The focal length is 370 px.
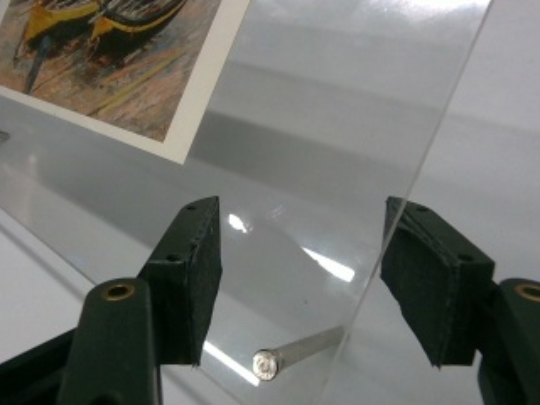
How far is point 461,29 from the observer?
0.268 metres

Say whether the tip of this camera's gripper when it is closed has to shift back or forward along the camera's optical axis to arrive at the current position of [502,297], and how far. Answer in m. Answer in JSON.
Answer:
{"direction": "back", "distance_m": 0.046}

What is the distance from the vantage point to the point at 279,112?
250mm

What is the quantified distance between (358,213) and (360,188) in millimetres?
17

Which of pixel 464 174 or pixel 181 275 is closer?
pixel 181 275

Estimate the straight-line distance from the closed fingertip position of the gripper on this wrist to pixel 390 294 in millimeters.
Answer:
73

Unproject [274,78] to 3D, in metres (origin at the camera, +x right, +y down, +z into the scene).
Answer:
(0.003, -0.094, 0.276)

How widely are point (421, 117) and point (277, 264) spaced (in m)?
0.128

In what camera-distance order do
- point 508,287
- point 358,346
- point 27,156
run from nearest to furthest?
point 508,287 → point 358,346 → point 27,156

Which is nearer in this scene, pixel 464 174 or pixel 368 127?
pixel 464 174

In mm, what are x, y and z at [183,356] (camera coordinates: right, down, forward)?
(-18, 32, 76)

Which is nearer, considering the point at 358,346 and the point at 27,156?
the point at 358,346

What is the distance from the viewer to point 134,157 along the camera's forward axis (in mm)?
251

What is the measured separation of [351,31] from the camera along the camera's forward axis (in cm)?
29.5

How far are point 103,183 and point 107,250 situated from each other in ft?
0.183

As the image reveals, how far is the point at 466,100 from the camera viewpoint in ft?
0.730

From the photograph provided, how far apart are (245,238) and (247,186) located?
36 millimetres

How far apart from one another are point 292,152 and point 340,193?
0.044 metres

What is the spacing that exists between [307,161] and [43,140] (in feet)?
0.695

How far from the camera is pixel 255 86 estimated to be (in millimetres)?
274

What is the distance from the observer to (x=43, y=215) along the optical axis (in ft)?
0.762

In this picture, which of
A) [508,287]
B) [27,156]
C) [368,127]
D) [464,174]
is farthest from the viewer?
[27,156]

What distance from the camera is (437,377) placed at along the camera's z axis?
138 mm

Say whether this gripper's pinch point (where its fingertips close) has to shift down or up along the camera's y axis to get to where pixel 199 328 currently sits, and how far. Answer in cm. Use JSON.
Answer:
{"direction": "down", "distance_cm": 2.1}

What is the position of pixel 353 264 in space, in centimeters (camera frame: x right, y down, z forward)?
(3.9, 2.9, 17.2)

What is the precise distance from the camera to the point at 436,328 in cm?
7.7

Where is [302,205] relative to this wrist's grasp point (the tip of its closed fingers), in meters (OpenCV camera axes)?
(0.008, -0.005, 0.087)
